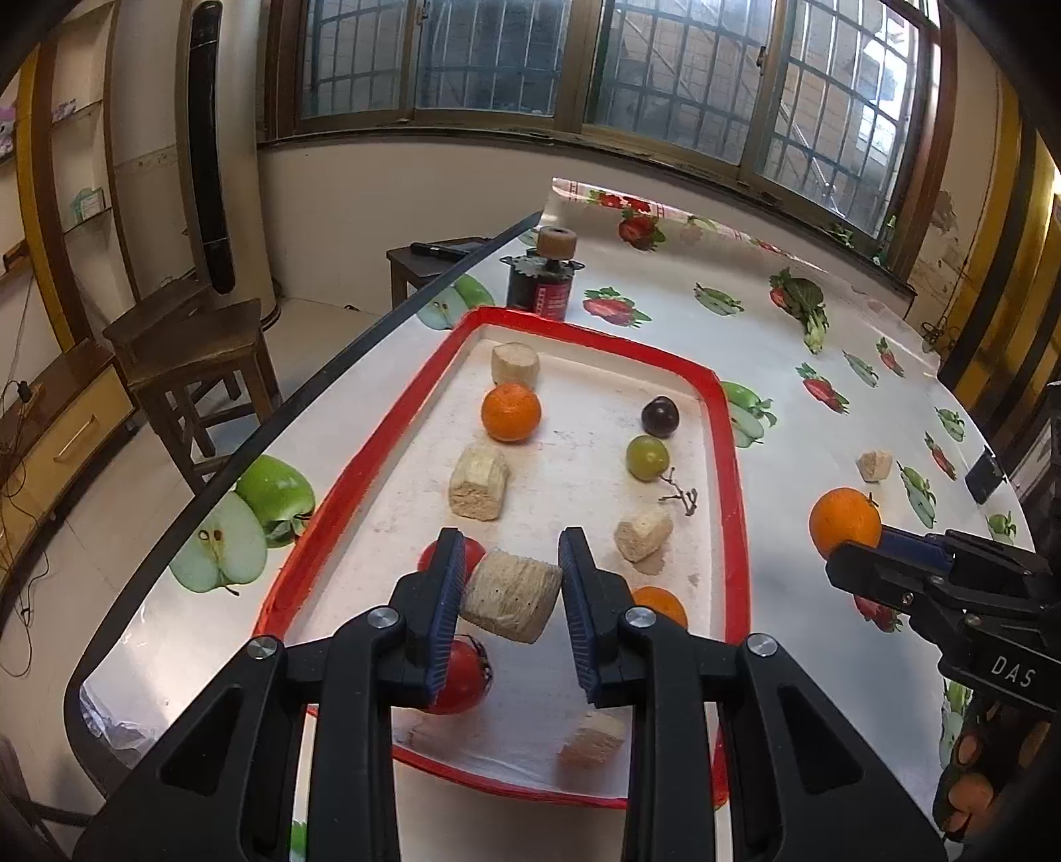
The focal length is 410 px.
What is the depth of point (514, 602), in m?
0.106
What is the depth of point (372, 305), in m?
1.765
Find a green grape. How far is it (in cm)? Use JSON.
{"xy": [646, 453], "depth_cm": 23.4}
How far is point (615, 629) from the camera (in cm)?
7.8
